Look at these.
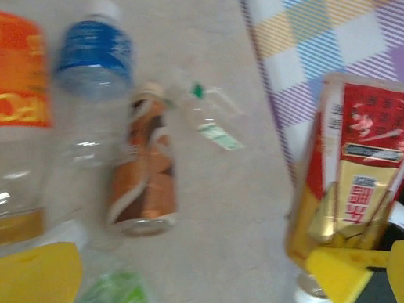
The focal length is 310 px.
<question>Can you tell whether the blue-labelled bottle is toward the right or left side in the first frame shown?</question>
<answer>left</answer>
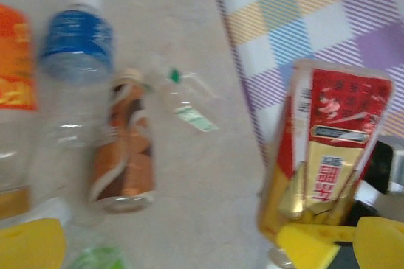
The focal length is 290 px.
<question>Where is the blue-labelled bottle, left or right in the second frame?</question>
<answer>left</answer>
